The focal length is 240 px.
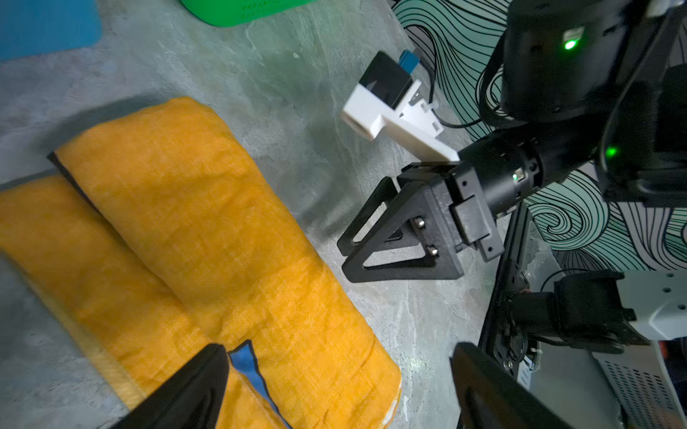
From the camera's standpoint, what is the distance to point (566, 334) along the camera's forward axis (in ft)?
1.11

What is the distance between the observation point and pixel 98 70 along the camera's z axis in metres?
0.19

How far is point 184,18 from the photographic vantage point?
0.790ft

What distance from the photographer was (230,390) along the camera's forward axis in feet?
0.58

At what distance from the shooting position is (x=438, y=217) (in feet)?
0.52

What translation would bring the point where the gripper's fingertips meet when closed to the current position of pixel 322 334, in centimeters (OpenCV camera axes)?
(-1.3, 2.9, 7.7)

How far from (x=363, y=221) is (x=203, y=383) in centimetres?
16.9

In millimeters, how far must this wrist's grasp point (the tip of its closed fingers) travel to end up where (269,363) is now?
83

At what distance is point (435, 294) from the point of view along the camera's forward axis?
32.8cm

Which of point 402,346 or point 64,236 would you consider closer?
point 64,236

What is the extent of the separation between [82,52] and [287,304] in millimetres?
242

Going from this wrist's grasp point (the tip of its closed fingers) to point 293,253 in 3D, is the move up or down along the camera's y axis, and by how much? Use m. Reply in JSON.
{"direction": "up", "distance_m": 0.024}

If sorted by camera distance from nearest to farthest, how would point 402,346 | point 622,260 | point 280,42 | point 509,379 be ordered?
point 509,379, point 402,346, point 280,42, point 622,260

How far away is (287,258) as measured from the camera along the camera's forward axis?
17.3cm

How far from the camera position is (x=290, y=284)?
168mm

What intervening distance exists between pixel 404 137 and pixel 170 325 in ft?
0.69

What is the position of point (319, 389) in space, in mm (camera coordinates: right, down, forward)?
(-14, 110, 163)

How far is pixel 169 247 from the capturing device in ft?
0.50

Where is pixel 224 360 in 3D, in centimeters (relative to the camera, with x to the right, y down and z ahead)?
(-4.5, 5.3, 9.4)

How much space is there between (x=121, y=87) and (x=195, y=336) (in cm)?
19.4

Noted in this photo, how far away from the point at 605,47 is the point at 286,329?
24.1 centimetres

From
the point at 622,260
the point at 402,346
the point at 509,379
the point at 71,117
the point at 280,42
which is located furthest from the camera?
the point at 622,260

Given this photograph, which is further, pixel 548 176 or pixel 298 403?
pixel 548 176

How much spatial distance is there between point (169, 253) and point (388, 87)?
7.17 inches

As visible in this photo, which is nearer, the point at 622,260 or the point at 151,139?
the point at 151,139

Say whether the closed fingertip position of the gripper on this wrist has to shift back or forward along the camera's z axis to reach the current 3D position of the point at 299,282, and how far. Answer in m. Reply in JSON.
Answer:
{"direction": "forward", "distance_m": 0.077}

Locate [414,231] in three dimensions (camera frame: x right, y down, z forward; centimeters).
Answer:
(5.7, 1.1, 18.5)
